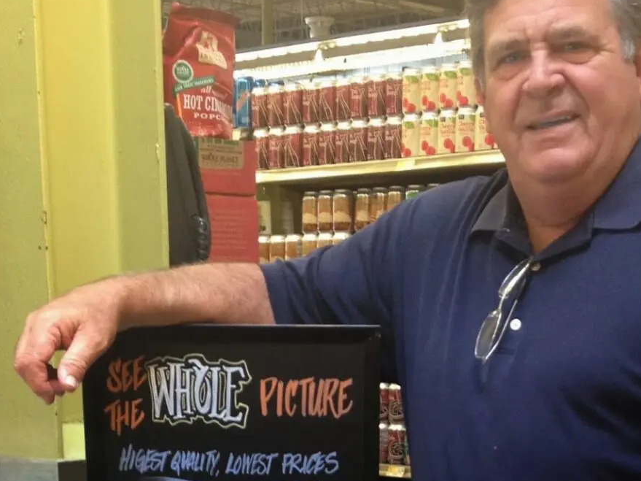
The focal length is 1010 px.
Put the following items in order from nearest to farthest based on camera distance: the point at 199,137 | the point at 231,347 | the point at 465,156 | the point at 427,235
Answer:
1. the point at 231,347
2. the point at 427,235
3. the point at 199,137
4. the point at 465,156

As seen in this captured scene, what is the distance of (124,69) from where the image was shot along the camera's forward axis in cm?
213

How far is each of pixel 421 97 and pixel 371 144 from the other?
339mm

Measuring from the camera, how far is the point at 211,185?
343 centimetres

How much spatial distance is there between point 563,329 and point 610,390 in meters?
0.12

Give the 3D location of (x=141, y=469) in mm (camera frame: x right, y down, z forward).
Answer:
(-274, 350, 1551)

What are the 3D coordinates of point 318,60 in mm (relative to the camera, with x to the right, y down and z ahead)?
(-17, -1338, 7535)

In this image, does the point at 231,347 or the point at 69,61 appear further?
the point at 69,61

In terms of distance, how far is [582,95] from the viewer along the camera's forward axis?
5.42ft

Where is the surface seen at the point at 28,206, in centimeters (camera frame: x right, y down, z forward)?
(-59, -7, 202)

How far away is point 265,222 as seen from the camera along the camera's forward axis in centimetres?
547

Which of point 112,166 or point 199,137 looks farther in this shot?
point 199,137

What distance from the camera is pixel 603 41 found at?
1.66m

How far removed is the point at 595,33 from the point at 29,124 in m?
1.10

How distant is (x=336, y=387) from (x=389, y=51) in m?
5.75

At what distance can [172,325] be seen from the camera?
1.64 m

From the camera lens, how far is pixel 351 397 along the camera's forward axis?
1516mm

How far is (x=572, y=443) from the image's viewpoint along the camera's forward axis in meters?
1.55

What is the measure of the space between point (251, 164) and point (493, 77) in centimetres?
190

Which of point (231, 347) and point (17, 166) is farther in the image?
point (17, 166)

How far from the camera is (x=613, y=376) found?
153 cm

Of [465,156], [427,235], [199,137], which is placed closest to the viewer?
[427,235]

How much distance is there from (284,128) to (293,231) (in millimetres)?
596
